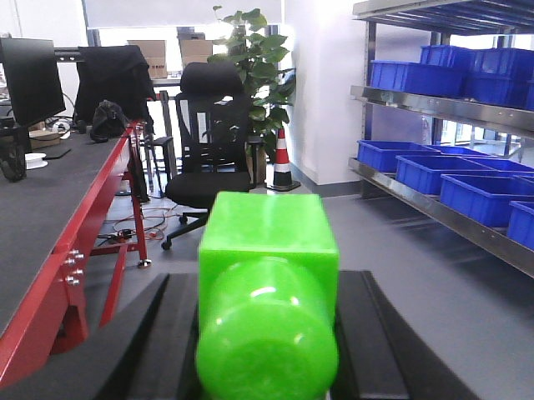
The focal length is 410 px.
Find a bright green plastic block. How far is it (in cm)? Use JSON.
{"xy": [269, 254], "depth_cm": 8.8}
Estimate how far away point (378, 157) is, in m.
2.666
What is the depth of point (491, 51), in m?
2.247
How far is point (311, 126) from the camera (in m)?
3.143
